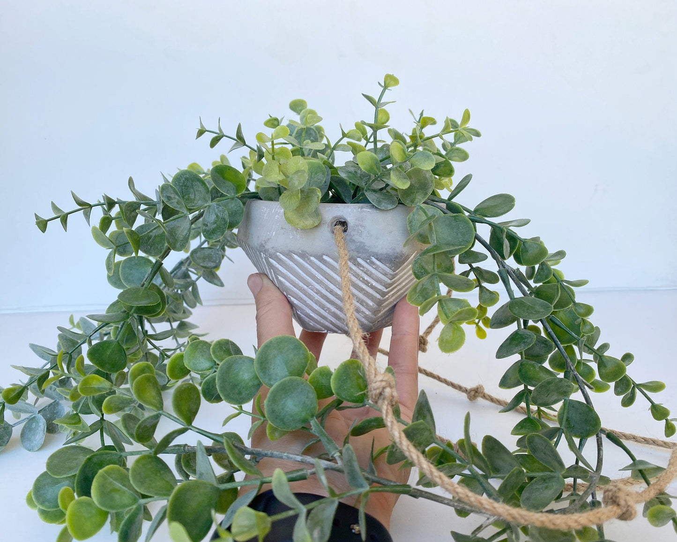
How far does the eucalyptus leaf seen at (290,403) lie from the point of view of this shot?
(A) 47.3 inches (B) 11.6 inches (C) 23.4 inches
=> (B) 11.6 inches
How far does the gray planter seen at (320,262) lie from the point of view of this shot?
(A) 16.0 inches (B) 34.1 inches (C) 7.5 inches
=> (A) 16.0 inches
